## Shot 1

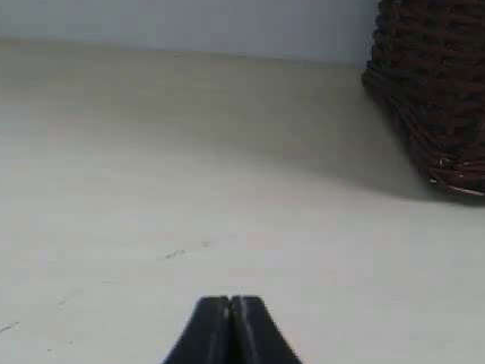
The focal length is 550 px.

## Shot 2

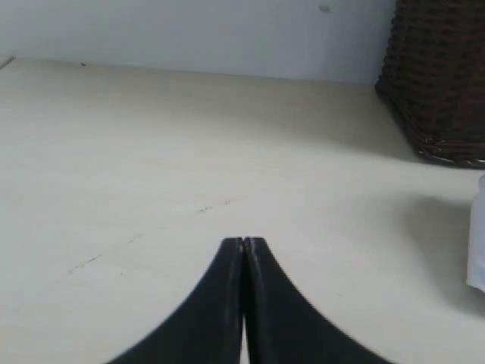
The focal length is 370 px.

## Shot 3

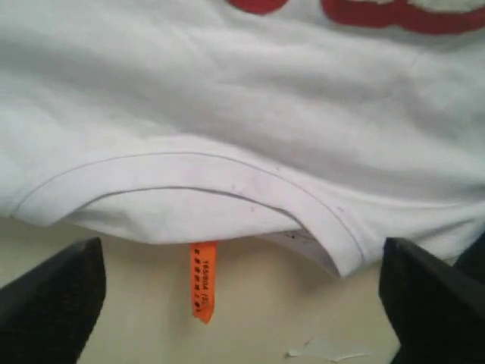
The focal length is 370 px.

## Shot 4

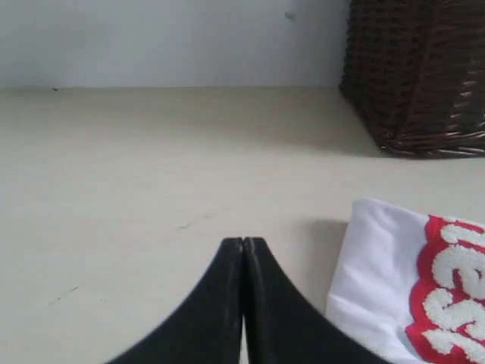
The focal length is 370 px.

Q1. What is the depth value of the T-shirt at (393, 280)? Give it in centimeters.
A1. 30.2

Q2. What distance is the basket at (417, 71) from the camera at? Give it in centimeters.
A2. 43.2

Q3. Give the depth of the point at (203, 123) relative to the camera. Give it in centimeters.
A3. 56.1

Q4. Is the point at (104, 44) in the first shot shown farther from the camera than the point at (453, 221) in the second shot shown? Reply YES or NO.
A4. YES

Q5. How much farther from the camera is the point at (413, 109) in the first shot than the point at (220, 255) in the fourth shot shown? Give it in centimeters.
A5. 40.1

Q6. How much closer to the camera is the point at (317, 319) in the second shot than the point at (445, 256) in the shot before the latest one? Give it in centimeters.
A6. 16.1

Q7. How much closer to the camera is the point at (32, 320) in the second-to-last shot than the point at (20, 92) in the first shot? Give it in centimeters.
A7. 45.3

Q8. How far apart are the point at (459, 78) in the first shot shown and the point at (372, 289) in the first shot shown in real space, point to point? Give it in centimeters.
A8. 18.4

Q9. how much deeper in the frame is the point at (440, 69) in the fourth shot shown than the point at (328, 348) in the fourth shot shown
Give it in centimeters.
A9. 36.3

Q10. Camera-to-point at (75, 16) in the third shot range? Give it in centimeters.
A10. 17.0

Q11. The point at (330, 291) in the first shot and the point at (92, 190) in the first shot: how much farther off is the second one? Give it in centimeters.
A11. 6.0

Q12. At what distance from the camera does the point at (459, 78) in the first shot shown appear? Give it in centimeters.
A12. 43.6

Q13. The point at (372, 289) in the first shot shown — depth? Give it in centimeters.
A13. 36.6

